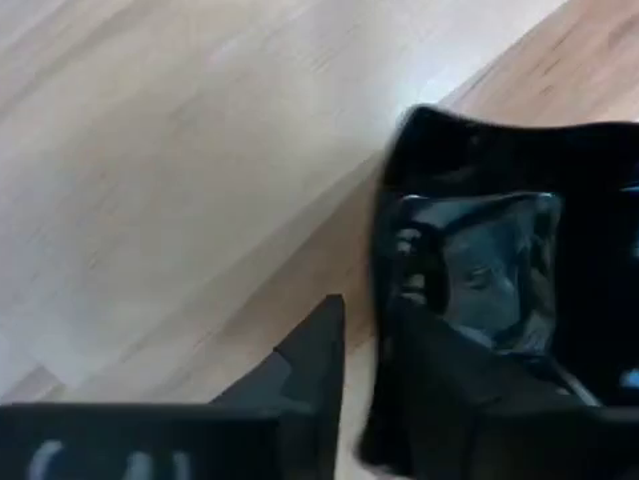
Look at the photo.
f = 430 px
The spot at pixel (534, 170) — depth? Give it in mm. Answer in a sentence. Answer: From the viewpoint of this photo, the spot at pixel (534, 170) is 120 millimeters away.
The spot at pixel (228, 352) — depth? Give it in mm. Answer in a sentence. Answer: From the viewpoint of this photo, the spot at pixel (228, 352) is 126 millimeters away.
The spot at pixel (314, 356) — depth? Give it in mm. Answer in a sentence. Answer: From the viewpoint of this photo, the spot at pixel (314, 356) is 71 millimeters away.
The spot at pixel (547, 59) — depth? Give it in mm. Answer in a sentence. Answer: From the viewpoint of this photo, the spot at pixel (547, 59) is 128 millimeters away.
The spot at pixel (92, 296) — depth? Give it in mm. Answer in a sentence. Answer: From the viewpoint of this photo, the spot at pixel (92, 296) is 119 millimeters away.
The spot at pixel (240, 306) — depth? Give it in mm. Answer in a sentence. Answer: From the viewpoint of this photo, the spot at pixel (240, 306) is 125 millimeters away.
